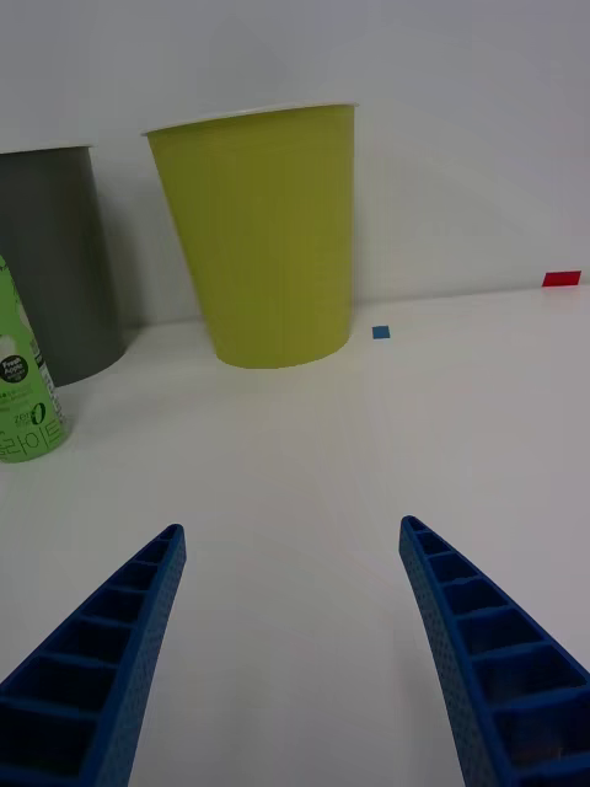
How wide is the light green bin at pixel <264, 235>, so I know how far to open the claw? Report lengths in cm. The light green bin at pixel <264, 235>: about 16.9 centimeters.
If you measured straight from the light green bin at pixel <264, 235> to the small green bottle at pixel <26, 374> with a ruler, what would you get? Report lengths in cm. It comes to 22.7 centimeters.
